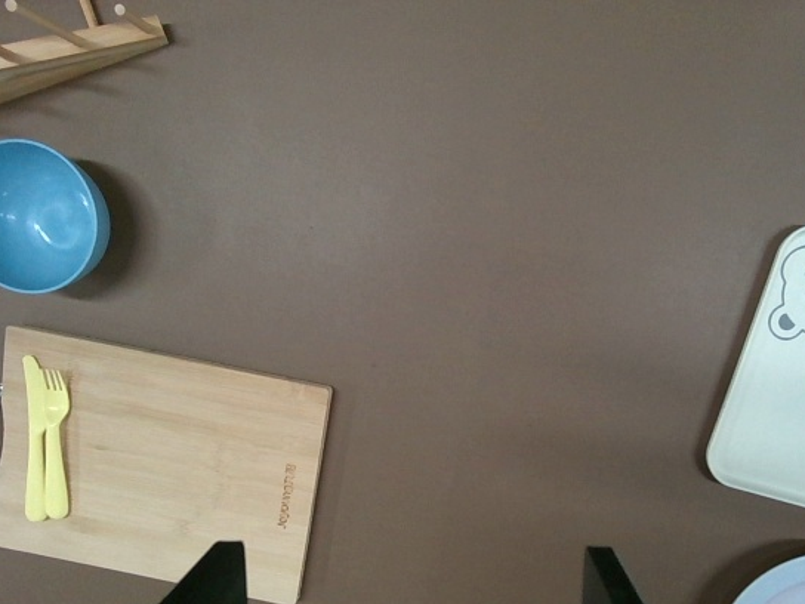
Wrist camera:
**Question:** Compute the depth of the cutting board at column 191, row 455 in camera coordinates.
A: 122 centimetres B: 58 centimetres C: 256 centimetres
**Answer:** B

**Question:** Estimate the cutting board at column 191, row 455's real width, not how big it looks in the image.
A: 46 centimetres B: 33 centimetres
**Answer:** B

